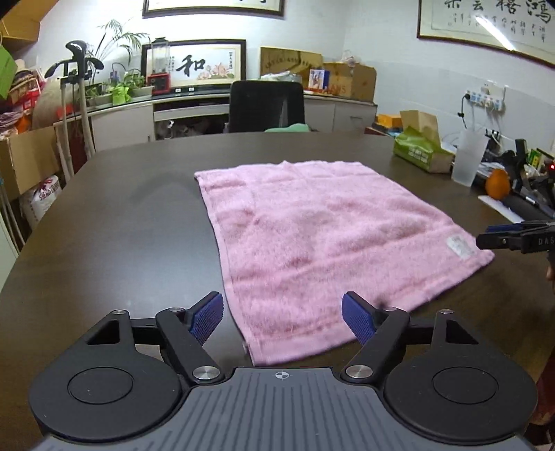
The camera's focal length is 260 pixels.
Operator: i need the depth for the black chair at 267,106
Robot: about 135.2 centimetres
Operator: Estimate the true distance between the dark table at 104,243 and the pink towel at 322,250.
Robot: about 23.3 centimetres
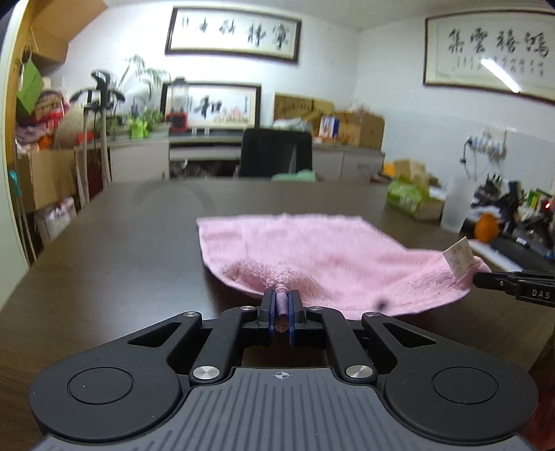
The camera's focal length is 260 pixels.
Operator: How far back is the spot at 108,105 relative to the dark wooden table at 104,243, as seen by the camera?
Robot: about 75.4 centimetres
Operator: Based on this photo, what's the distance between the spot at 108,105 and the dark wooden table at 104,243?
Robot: about 128.4 centimetres
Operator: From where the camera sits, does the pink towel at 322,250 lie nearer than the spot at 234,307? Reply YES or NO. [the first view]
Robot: NO
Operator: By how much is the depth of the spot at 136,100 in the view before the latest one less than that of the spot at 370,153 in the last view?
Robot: 65.1 centimetres
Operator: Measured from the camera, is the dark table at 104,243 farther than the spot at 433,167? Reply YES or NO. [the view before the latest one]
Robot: NO
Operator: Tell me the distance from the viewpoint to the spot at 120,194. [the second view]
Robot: about 53.6 centimetres
